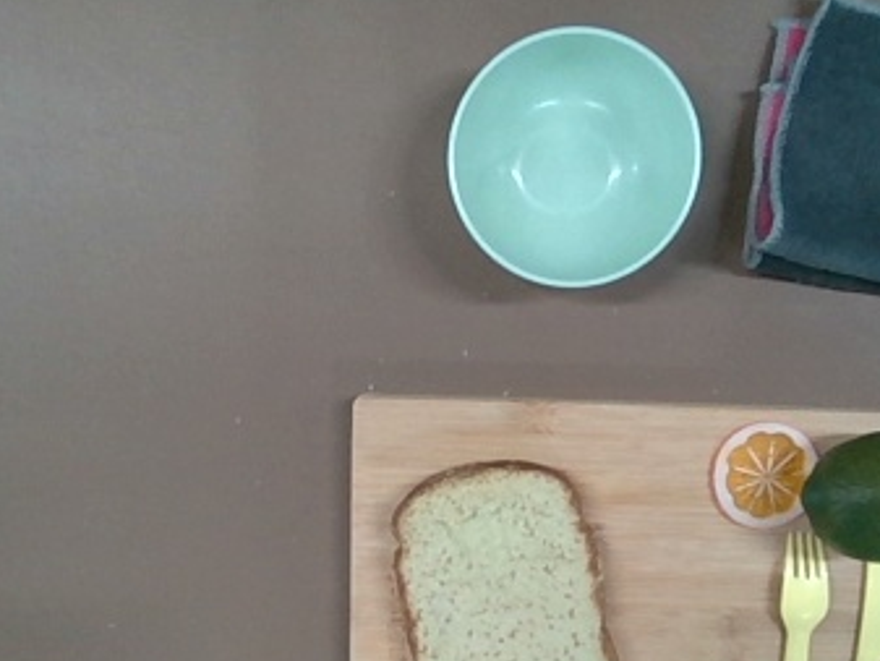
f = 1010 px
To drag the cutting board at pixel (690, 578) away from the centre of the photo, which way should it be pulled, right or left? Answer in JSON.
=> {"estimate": "right"}
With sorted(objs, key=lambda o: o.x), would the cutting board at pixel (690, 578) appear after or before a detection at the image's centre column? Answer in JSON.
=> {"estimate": "after"}
